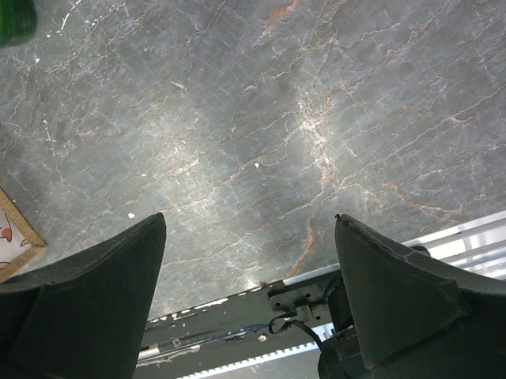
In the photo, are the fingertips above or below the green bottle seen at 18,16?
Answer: The fingertips appear below the green bottle seen at 18,16 in the photo.
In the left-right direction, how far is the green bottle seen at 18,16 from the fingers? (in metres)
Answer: For the green bottle seen at 18,16: 0.192 m left.
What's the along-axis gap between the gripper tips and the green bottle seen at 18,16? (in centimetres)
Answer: Something like 19.2 cm.
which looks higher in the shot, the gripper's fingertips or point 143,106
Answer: Point 143,106 is higher in the shot.
